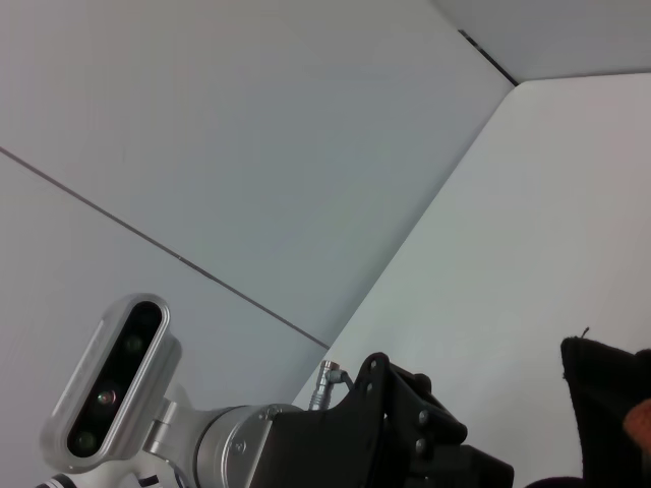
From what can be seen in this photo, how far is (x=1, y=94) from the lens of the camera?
613 mm

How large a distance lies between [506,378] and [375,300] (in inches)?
10.07

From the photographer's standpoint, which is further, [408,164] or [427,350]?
[408,164]

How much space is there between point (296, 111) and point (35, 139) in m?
0.276

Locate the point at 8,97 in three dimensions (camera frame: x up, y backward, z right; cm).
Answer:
(14.7, -61.5, -32.0)

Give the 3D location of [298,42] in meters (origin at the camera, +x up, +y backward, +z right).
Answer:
(0.228, -0.694, -0.038)

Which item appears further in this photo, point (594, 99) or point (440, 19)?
point (440, 19)

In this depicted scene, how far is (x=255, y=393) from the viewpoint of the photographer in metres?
0.772

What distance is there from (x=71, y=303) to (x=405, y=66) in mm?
468

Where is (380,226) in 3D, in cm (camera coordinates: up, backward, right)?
(2.5, -77.8, 6.2)

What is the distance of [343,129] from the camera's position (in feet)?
2.408

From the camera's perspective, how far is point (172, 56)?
0.654 metres

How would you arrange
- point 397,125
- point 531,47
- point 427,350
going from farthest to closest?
1. point 397,125
2. point 531,47
3. point 427,350

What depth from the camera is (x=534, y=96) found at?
0.714 m

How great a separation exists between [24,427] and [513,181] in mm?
596

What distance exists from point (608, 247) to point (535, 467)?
0.180 m

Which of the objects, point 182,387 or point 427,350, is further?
point 182,387

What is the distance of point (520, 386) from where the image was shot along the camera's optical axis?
0.476 metres

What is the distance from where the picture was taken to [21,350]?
0.672m

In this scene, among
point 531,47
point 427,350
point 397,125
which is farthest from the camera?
point 397,125

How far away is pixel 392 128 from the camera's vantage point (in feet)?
2.471

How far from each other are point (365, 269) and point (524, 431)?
14.36 inches

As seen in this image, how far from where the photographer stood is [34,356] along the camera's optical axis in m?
0.678
